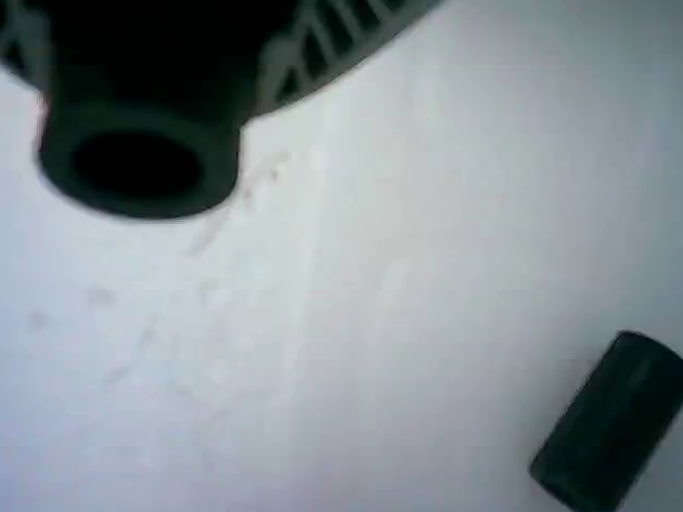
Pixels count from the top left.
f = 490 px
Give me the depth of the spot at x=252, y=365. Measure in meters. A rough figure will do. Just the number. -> 0.28
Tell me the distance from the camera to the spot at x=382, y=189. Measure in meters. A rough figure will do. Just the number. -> 0.27
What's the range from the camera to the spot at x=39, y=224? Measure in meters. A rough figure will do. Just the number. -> 0.27
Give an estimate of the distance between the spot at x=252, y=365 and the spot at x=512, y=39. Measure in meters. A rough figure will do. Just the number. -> 0.23
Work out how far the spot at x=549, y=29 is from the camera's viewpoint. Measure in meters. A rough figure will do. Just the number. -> 0.27
